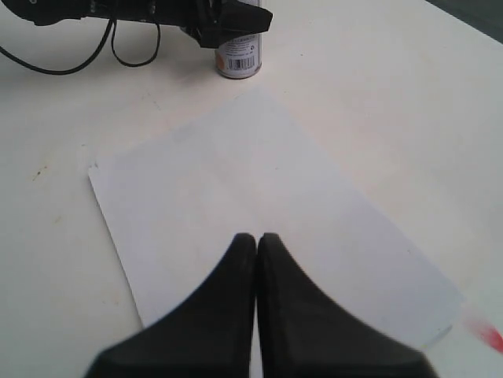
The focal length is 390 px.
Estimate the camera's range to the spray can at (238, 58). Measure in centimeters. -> 45.9 centimeters
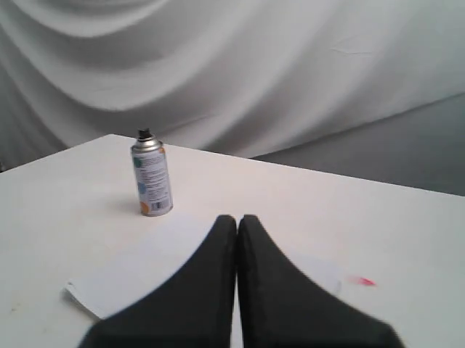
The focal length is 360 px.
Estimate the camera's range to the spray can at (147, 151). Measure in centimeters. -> 61.5 centimeters
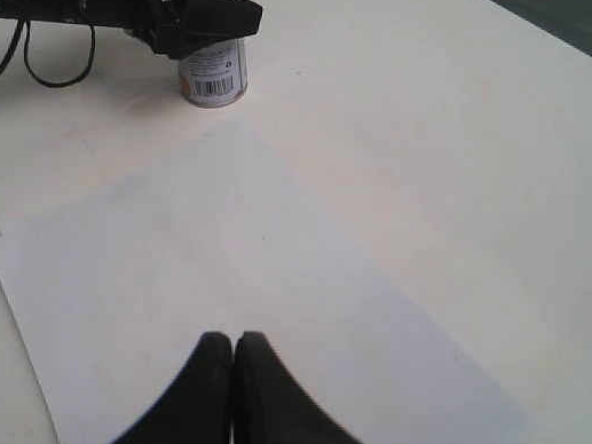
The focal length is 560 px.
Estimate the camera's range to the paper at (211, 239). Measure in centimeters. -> 39.7 centimeters
